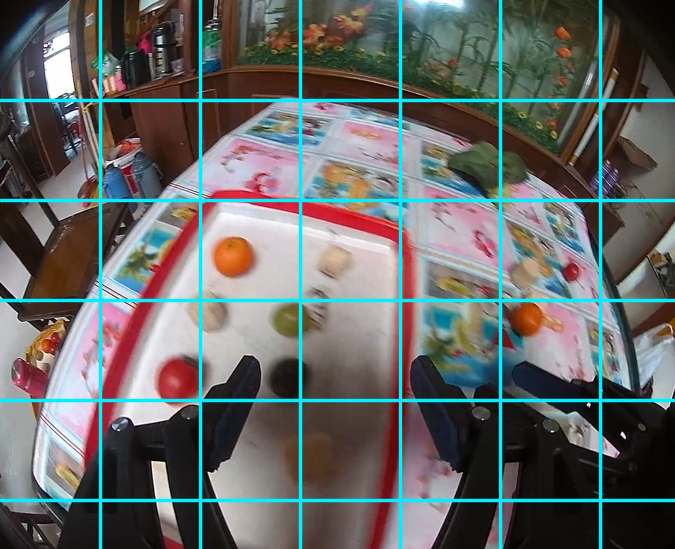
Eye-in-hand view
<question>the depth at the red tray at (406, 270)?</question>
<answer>214 mm</answer>
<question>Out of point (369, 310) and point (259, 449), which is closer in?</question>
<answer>point (259, 449)</answer>
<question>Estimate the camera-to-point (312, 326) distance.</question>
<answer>194 mm</answer>
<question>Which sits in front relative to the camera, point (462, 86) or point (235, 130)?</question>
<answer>point (235, 130)</answer>
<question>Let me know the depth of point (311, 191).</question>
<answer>295 mm</answer>
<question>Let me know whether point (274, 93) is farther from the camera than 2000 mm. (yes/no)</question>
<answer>no</answer>
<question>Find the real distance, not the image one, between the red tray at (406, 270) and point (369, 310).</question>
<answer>46 mm</answer>
